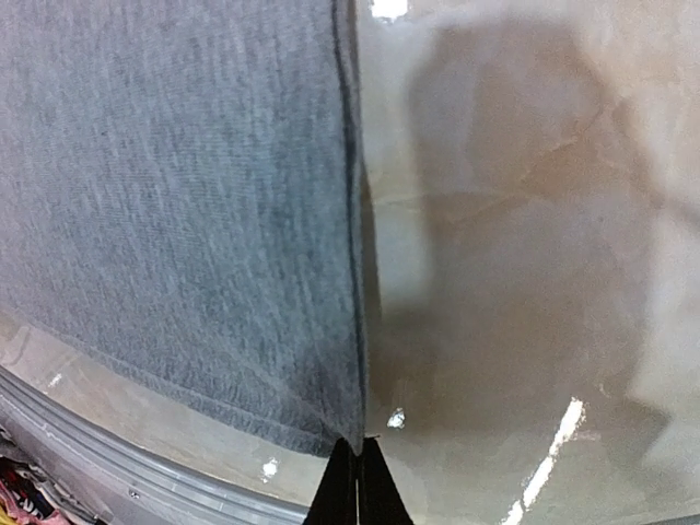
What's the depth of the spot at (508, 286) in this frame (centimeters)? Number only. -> 7
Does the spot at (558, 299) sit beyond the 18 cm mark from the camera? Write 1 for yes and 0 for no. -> 0
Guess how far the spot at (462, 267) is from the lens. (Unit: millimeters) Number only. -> 75
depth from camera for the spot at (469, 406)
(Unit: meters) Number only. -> 0.09
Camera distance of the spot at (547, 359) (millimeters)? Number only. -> 80
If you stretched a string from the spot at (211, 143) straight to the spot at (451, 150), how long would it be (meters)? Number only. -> 0.05
